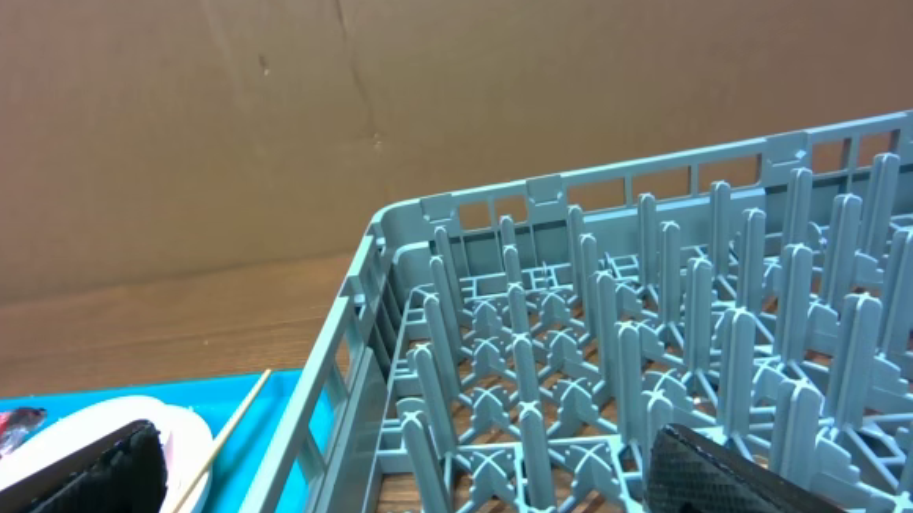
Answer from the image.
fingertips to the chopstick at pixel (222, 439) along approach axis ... 19 cm.
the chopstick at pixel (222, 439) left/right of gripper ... Left.
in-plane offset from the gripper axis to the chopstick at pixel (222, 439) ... 12 cm left, 18 cm down.
